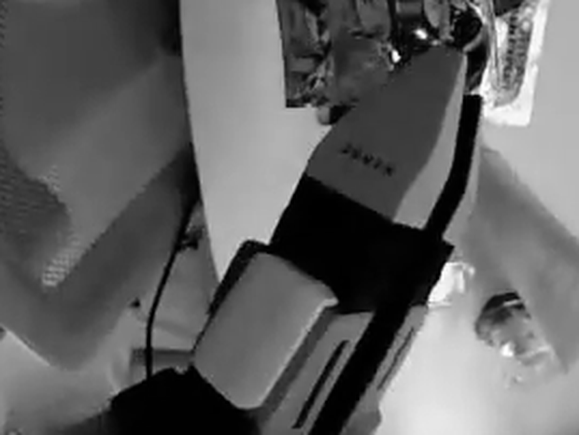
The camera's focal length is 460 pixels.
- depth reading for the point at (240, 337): 9.6cm
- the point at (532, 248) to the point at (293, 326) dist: 17.7cm
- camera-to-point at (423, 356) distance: 46.9cm
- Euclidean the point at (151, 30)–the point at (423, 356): 41.0cm
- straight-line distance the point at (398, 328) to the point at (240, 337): 5.4cm
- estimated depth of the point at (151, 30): 26.7cm
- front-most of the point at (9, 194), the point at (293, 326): the point at (293, 326)
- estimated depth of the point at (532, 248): 21.6cm
